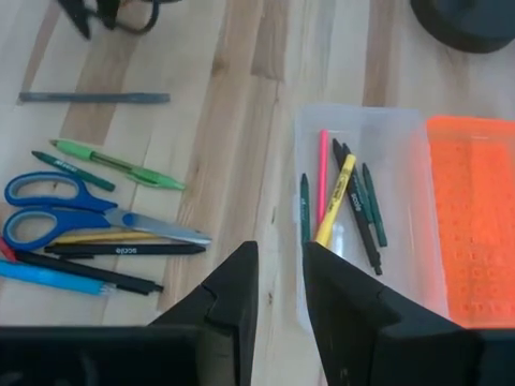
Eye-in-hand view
From which side should air be blown at the scissors to move it away from the photo's middle, left or right?
right
If this photo were printed mirror-reversed across a two-page spread, which page would the scissors be on, left or right?
right
